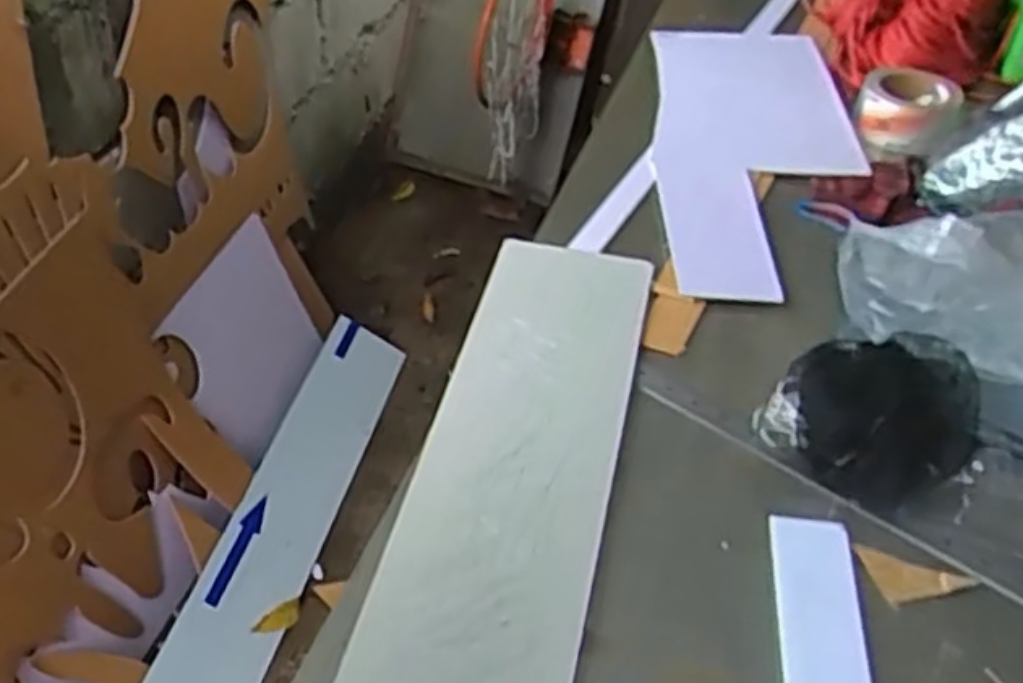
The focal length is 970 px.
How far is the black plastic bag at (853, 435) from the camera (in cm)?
73.6
